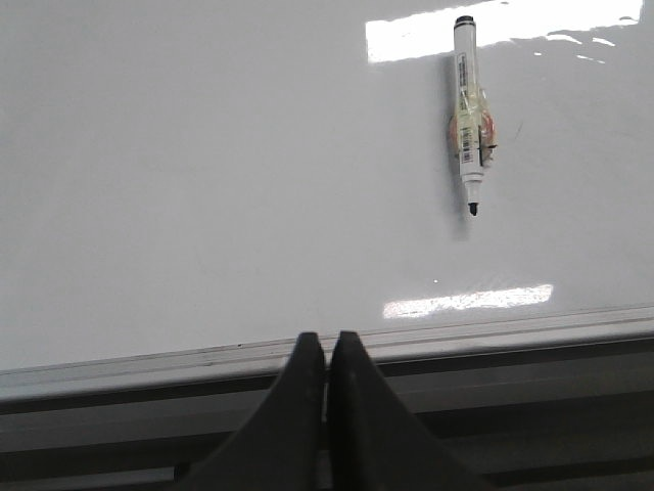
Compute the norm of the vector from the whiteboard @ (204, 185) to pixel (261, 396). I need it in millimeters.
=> 147 mm
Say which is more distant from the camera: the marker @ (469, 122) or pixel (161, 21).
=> pixel (161, 21)
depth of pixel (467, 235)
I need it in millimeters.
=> 339 mm
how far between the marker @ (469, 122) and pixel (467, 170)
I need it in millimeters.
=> 32 mm
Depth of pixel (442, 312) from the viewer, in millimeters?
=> 330 mm
